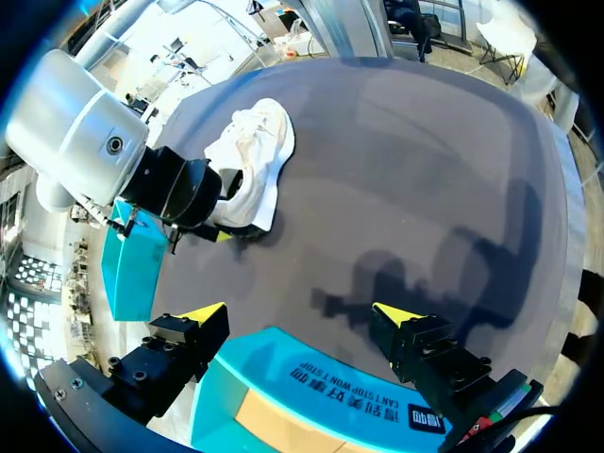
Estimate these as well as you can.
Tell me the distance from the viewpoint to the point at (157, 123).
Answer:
113.2 cm.
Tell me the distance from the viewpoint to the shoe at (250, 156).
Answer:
28.8 cm.
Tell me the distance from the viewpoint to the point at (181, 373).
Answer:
4.8 cm.
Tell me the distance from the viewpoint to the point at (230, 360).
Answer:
16.8 cm.
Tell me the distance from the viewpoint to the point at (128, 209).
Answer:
51.6 cm.
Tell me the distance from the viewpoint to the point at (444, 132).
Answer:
24.4 cm.
